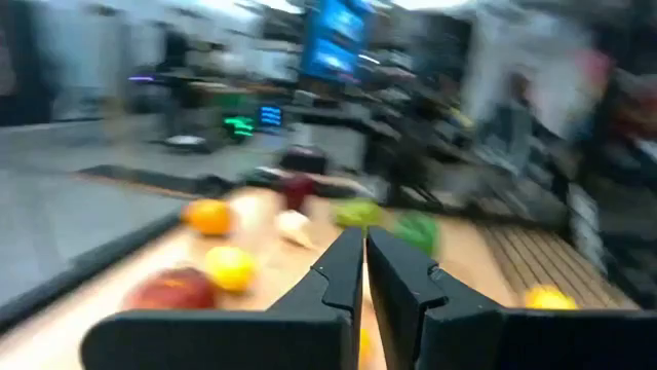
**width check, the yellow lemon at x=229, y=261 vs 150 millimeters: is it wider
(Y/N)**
N

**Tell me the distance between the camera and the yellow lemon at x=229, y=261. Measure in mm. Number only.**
413

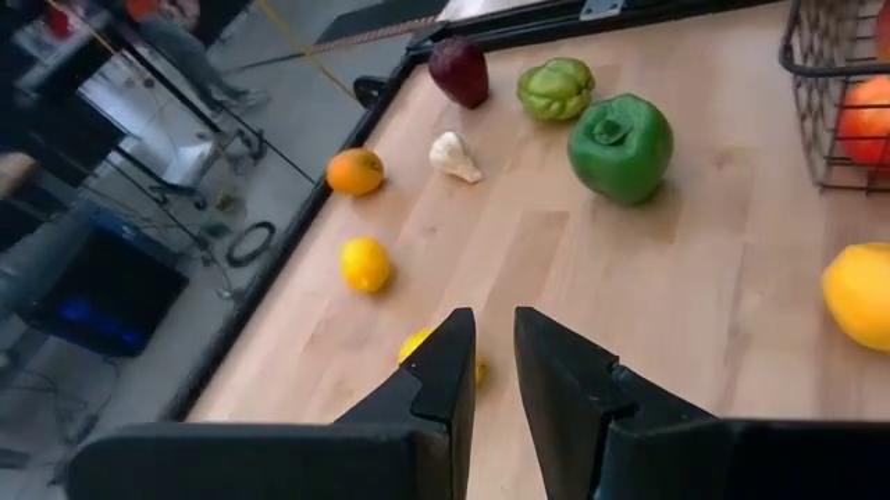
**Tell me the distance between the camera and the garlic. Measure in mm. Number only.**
501

